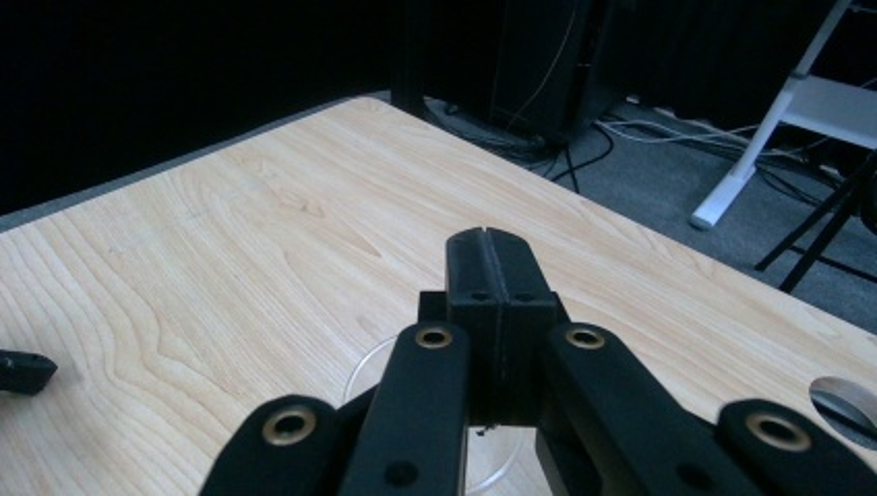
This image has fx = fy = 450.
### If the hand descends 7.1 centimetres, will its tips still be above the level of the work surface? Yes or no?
Yes.

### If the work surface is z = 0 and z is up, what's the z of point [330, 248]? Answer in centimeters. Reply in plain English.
Measured up from the work surface, point [330, 248] is at 0.0 centimetres.

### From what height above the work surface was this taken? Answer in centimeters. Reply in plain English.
The lens's height over the work surface is 25.3 centimetres.

